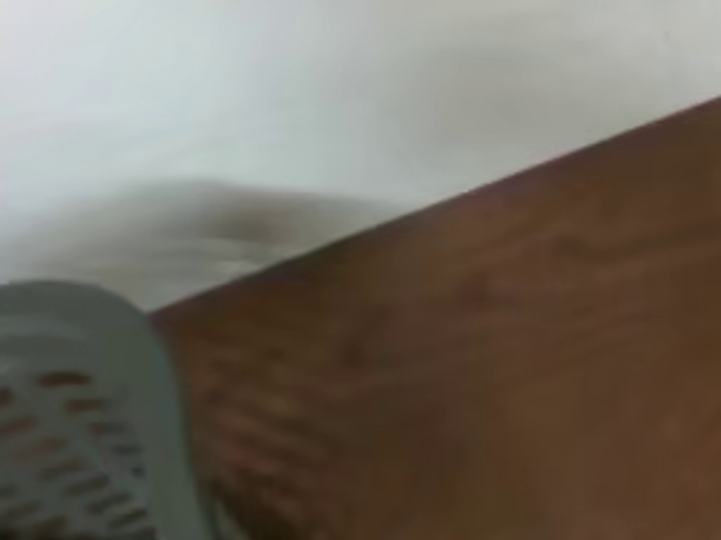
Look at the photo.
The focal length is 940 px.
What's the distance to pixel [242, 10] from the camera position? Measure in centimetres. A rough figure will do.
roughly 52 centimetres
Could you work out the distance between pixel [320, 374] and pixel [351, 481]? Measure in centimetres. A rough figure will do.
roughly 8 centimetres
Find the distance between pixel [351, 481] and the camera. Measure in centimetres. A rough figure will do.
roughly 62 centimetres
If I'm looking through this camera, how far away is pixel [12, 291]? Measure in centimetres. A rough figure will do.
roughly 41 centimetres
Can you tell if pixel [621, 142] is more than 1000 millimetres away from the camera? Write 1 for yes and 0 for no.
0
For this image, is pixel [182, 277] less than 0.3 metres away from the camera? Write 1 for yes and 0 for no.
0
